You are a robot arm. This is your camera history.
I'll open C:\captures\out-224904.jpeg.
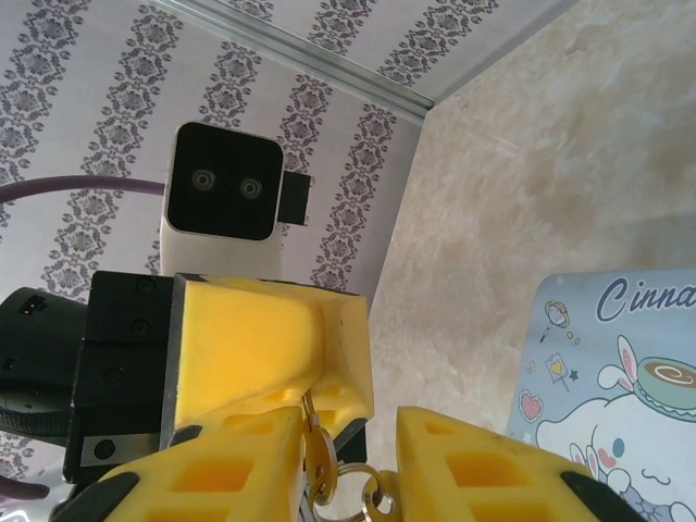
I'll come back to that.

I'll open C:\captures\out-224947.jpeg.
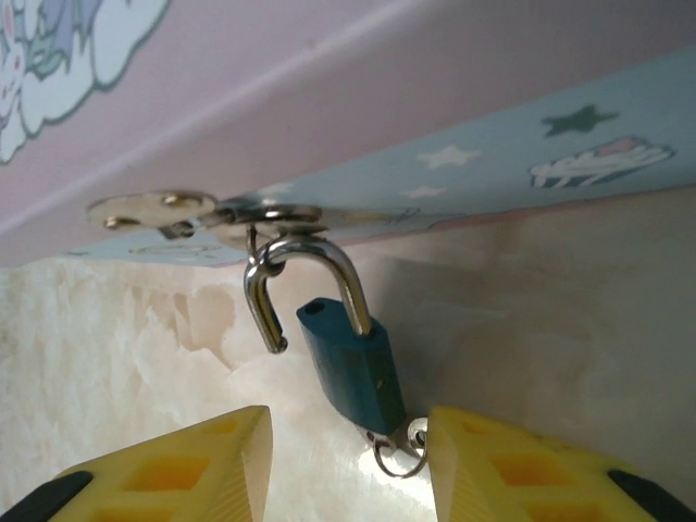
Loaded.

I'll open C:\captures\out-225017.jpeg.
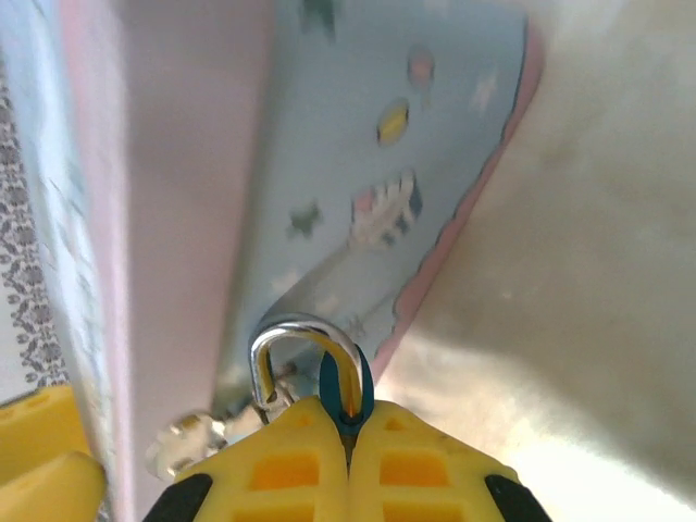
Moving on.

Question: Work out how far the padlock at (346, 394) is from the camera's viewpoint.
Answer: 8.6cm

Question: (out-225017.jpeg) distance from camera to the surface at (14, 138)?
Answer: 62.8cm

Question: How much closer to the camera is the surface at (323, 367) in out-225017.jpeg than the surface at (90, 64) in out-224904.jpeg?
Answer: 57.1cm

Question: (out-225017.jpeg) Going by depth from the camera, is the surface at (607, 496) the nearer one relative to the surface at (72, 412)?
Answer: yes

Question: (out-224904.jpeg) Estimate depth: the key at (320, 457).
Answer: 8.7cm

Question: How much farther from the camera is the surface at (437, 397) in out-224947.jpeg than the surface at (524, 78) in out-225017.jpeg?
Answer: 2.1cm

